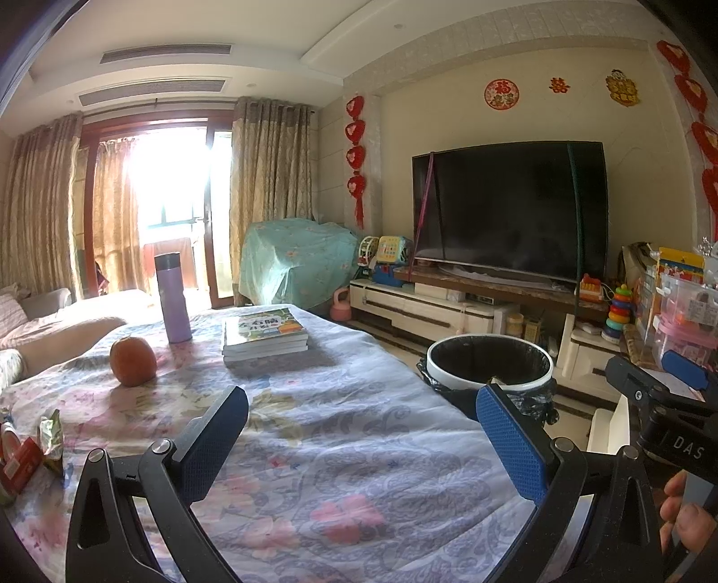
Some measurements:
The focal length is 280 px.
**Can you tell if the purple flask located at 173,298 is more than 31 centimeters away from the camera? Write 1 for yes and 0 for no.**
1

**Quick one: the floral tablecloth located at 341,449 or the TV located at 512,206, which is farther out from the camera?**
the TV

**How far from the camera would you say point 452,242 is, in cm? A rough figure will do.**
The depth is 152 centimeters.

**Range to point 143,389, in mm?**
Roughly 305 millimeters from the viewpoint.

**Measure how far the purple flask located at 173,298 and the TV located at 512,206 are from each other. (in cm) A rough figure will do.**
Around 142 centimeters, point to point.

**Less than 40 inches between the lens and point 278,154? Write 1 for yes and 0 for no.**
0

